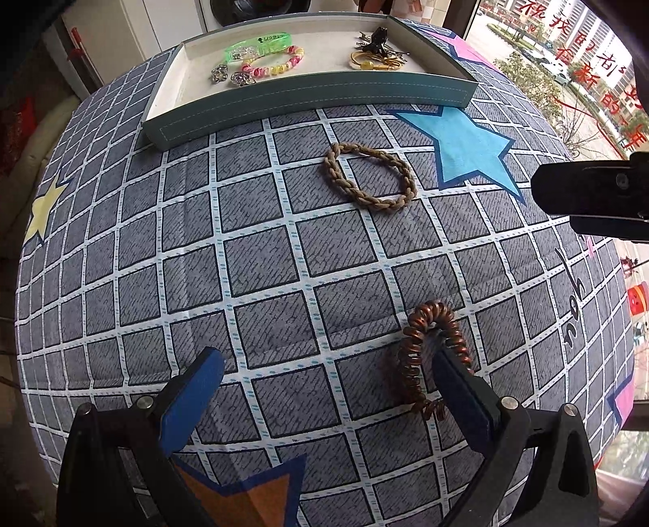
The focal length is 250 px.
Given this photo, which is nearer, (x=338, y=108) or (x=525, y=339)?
(x=525, y=339)

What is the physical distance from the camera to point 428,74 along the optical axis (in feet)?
0.45

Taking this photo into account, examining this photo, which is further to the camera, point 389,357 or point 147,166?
point 147,166

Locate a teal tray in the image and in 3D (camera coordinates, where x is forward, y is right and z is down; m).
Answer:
(308, 101), at (0.154, -0.014, -0.132)

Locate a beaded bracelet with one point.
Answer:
(273, 70)

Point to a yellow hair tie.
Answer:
[369, 61]

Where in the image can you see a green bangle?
(259, 44)

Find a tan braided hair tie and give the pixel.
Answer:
(369, 178)

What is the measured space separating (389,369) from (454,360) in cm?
3.7

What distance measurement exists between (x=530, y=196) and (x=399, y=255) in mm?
148

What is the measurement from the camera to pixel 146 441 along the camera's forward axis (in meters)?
0.05

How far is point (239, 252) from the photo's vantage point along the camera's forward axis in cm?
13.2

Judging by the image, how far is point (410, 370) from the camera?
0.361 ft

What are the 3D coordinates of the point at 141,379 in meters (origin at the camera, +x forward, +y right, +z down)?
(0.109, -0.110, 0.061)

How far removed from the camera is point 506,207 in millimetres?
148

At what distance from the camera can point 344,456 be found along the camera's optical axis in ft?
0.34

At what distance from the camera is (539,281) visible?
13.3cm

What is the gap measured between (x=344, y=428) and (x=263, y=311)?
73 millimetres

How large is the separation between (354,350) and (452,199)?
0.380 feet

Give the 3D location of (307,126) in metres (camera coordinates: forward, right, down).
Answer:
(0.158, -0.014, -0.110)

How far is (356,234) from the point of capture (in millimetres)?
137

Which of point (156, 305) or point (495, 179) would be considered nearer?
point (156, 305)

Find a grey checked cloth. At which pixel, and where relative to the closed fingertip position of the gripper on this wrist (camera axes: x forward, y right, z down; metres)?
[264, 264], offset (0.000, -0.033, -0.042)
